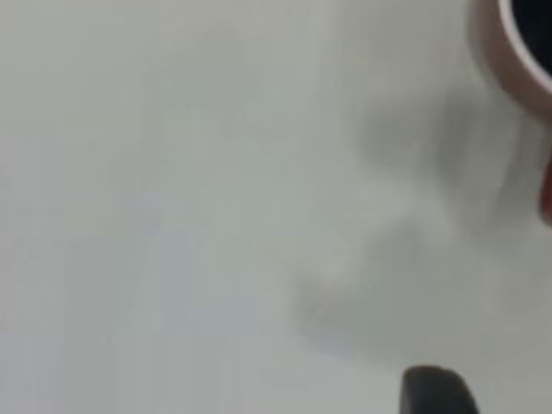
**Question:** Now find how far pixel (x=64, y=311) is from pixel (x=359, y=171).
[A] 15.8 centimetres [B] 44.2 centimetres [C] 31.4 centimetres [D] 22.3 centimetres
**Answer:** A

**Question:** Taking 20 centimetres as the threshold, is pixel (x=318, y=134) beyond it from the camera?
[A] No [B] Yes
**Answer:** B

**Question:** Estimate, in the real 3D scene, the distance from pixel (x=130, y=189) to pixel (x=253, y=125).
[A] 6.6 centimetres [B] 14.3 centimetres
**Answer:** A

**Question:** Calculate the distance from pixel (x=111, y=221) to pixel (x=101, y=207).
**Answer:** 0.8 centimetres

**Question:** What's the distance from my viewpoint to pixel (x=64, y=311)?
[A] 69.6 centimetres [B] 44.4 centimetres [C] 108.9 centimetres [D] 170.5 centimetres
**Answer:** B

